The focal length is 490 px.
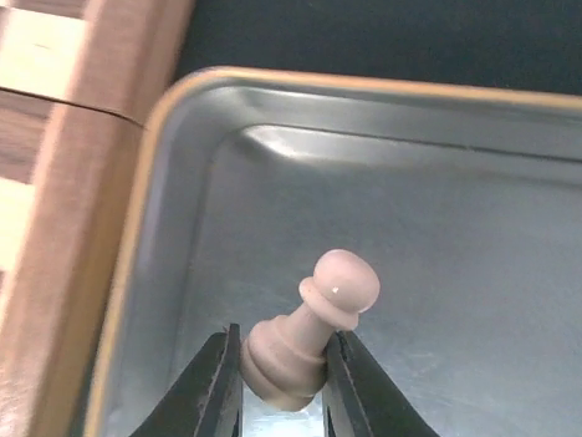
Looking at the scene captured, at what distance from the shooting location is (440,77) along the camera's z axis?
165mm

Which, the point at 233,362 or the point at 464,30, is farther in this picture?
the point at 464,30

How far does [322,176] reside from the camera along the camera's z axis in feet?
0.545

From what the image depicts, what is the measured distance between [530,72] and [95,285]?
0.529 feet

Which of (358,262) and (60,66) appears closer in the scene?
(358,262)

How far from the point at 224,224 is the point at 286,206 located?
2.3cm

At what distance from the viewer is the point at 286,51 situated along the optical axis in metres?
0.172

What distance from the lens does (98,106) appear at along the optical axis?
15.3 cm

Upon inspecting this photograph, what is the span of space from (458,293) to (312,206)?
5.4 cm

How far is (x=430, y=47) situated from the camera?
16.6 cm

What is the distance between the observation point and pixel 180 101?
0.387ft

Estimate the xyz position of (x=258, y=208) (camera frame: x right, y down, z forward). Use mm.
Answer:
(-11, -4, 168)

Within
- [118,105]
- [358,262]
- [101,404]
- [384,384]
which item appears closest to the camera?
[384,384]

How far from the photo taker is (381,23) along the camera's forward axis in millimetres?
169

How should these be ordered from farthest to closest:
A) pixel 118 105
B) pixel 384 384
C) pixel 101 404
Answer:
pixel 118 105, pixel 101 404, pixel 384 384

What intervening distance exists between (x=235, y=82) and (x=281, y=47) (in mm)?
63

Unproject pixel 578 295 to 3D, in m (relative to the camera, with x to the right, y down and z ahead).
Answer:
(0.088, 0.023, 0.153)

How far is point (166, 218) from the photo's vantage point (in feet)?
0.443

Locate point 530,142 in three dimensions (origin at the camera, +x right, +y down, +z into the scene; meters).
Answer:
(0.068, -0.022, 0.139)

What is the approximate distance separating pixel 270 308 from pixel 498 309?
0.072m

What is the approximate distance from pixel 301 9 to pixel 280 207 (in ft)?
0.239

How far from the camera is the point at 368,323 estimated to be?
0.160 meters

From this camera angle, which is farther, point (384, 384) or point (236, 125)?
point (236, 125)
